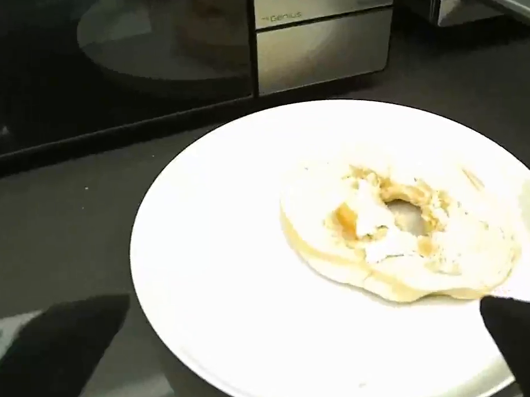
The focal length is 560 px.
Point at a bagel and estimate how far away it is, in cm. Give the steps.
Pixel: (347, 221)
Opposite edges: (281, 215), (518, 244)
Span in pixels = √((518 − 281)² + (244 − 215)²) = 239 px
Real span ≈ 10.2 cm
Distance from the camera = focal length × real span ÷ span in pixels = 560 × 10.2 ÷ 239 = 23.9 cm
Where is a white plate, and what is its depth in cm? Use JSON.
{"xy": [311, 349], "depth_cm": 21.0}
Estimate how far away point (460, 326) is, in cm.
21.5
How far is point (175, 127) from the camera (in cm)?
31.8
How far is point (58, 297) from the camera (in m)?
0.233
